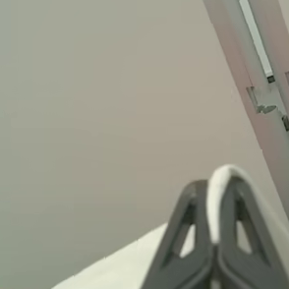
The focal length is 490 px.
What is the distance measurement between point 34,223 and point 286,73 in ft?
1.429

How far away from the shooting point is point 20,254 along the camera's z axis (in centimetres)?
78.3

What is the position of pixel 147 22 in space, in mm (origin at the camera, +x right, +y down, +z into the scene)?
(4, -147, 590)

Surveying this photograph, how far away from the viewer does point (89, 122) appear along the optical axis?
663mm

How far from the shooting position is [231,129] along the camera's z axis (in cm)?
60.3

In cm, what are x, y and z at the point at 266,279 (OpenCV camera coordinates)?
(2.0, 2.2, 7.5)

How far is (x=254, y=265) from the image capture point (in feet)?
0.259

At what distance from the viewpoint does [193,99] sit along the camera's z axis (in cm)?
60.6

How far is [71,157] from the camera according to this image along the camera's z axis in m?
0.691

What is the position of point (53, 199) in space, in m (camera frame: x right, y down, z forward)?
(-0.131, 0.082, 0.727)

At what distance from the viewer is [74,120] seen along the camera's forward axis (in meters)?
0.668

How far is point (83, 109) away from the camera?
0.659 meters

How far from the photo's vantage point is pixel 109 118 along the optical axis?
0.651m
